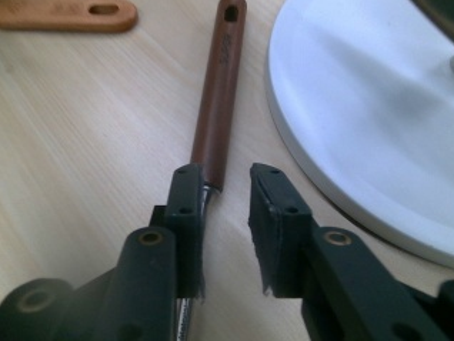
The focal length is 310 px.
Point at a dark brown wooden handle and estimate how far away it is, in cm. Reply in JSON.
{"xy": [213, 126], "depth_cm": 15.0}
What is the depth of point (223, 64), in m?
0.164
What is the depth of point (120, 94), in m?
0.178
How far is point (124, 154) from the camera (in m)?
0.162
